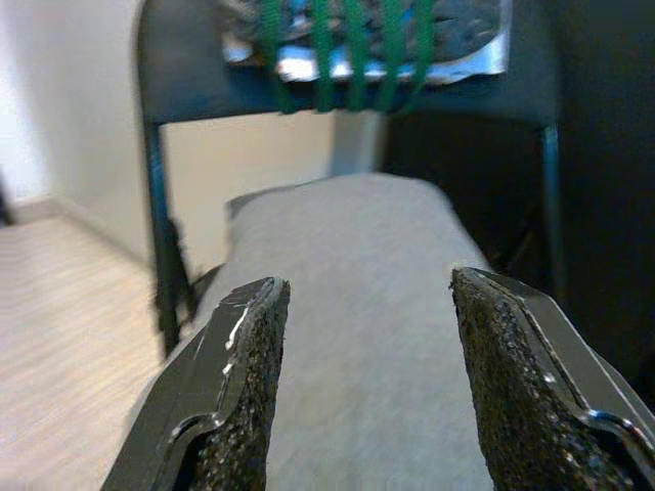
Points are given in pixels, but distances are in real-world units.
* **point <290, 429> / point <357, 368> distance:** 4.7 centimeters
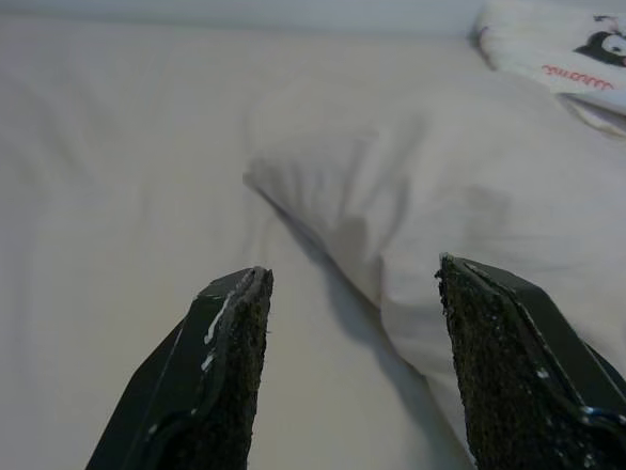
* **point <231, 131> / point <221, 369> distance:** 55.1 centimeters
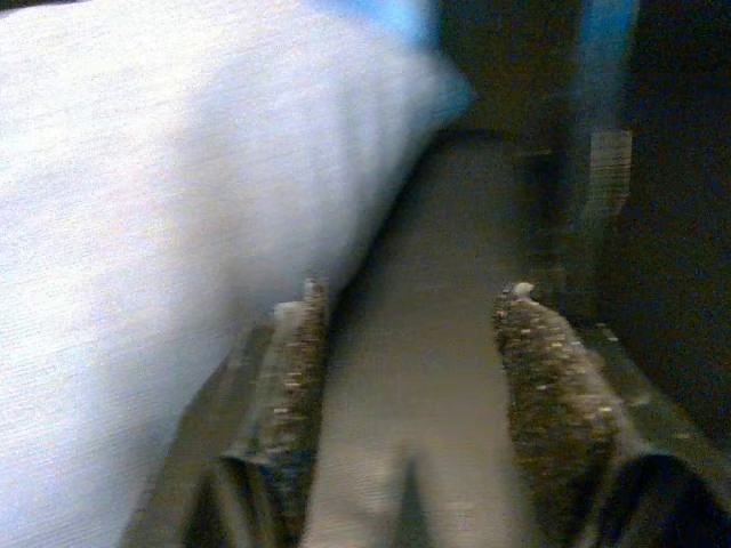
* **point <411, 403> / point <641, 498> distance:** 17.0 centimeters
